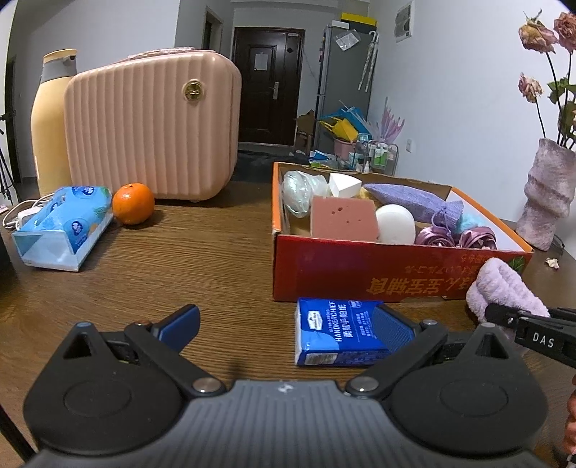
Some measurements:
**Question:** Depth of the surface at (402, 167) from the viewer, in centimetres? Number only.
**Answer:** 174.2

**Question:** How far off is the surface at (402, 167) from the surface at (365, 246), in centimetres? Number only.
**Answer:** 178.8

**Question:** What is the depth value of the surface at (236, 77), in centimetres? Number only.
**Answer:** 36.9

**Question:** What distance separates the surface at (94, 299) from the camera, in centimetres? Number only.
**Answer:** 21.0

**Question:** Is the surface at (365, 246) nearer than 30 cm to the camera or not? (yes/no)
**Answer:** Yes.

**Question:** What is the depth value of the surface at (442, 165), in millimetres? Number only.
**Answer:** 1218

